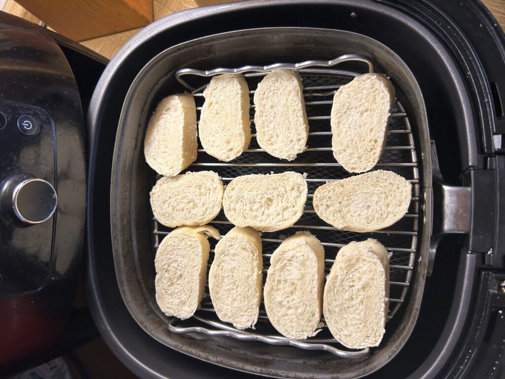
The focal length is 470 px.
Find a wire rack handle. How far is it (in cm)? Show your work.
Position in the image: (265, 339)
Endpoints: (169, 323), (367, 354)
Span in pixels = √((367 − 169)² + (354 − 323)²) = 200 px
Real span ≈ 14.4 cm
Distance from the camera = focal length × real span / span in pixels = 470 × 14.4 / 200 = 33.8 cm
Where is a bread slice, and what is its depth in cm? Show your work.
Position in the image: (358, 294)
Endpoints: (352, 348), (364, 241)
Span in pixels = √((364 − 352)² + (348 − 241)²) = 108 px
Real span ≈ 7.3 cm
Distance from the camera = focal length × real span / span in pixels = 470 × 7.3 / 108 = 31.8 cm
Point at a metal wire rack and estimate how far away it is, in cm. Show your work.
Position in the image: (316, 175)
Endpoints: (301, 347), (316, 61)
Span in pixels = √((316 − 301)² + (347 − 61)²) = 286 px
Real span ≈ 21.4 cm
Distance from the camera = focal length × real span / span in pixels = 470 × 21.4 / 286 = 35.2 cm
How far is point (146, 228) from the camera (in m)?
0.384
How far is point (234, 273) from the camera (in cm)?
35.3
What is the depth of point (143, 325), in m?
0.354
